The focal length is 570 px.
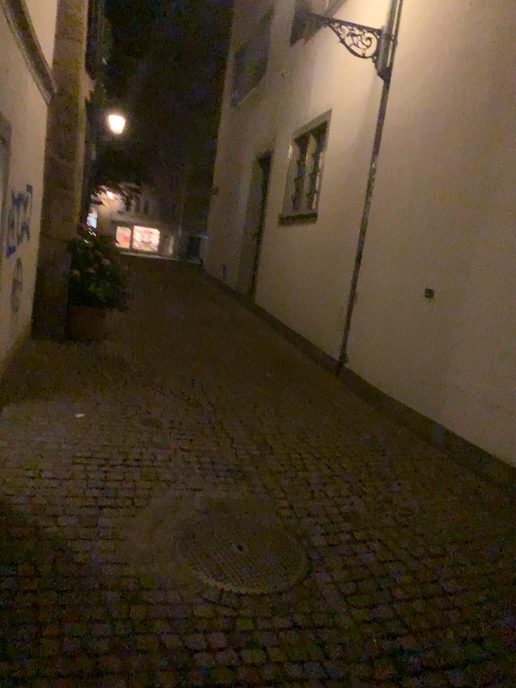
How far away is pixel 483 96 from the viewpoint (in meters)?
4.43

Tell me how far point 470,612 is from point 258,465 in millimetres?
1749

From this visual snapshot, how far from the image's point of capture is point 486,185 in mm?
4340

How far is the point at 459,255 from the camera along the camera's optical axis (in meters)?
4.57

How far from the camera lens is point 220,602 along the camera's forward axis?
2.55m

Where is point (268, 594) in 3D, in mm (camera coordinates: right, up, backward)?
(55, -1203, -2664)

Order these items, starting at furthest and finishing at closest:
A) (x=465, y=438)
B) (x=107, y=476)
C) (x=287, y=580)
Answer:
1. (x=465, y=438)
2. (x=107, y=476)
3. (x=287, y=580)

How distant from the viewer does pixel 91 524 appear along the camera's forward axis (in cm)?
297

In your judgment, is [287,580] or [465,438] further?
[465,438]

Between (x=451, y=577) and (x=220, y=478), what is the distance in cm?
152

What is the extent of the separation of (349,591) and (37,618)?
1414 mm

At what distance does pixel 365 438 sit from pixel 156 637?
2.82 meters

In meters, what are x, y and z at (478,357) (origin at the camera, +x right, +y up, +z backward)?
(1.66, -0.16, -4.28)

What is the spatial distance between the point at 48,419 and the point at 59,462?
0.71 m

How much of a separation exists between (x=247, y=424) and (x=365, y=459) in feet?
3.43

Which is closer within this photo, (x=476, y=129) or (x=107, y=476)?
(x=107, y=476)

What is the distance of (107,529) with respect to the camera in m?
2.95

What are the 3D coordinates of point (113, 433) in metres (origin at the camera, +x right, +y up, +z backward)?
(-1.05, -0.70, -4.16)

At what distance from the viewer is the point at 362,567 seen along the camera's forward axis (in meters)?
2.96

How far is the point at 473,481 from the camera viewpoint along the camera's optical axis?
4.02 metres

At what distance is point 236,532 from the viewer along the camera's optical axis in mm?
3139

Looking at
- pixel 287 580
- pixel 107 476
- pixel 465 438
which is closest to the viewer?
pixel 287 580
